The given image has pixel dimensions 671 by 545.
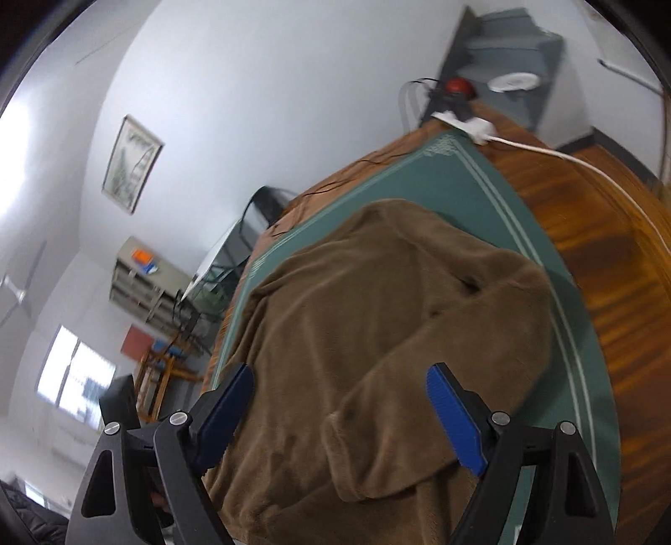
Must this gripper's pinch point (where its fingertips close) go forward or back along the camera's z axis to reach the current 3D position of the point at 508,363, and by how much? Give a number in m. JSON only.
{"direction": "forward", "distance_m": 0.044}

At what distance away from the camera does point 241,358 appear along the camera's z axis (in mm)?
485

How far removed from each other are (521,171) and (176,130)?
258.4cm

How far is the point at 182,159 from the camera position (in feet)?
6.202

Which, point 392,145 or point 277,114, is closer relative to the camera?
point 392,145

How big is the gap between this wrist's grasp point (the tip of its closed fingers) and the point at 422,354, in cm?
14.2

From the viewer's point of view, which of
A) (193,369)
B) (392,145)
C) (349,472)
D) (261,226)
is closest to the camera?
(349,472)

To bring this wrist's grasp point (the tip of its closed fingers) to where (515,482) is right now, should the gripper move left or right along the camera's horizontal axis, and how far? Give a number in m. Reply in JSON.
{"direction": "right", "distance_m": 0.045}

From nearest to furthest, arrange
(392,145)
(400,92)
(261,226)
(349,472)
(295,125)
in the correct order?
(349,472), (392,145), (400,92), (295,125), (261,226)

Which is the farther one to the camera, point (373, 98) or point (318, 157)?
point (318, 157)

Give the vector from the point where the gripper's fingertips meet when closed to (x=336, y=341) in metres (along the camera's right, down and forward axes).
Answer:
(-0.006, 0.028, 0.227)

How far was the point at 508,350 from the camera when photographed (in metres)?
0.177

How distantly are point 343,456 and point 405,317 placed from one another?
17.9cm

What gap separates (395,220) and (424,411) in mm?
264

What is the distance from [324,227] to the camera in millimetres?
630

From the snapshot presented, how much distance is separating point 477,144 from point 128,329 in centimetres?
477.2

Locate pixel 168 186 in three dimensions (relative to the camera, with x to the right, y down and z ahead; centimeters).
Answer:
(-180.7, -114.7, 210.8)

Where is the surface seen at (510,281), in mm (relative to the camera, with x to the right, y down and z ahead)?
(149, -12, 190)

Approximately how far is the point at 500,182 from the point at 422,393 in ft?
1.086

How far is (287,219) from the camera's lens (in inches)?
35.60

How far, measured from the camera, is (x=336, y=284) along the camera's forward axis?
423 mm

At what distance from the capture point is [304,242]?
669 millimetres

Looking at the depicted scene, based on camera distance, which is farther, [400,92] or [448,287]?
[400,92]

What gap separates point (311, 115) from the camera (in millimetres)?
1637

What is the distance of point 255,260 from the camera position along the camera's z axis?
89.0cm

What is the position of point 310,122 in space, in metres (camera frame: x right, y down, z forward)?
(-0.228, -1.352, 1.685)

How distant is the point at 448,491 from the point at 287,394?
0.270 meters
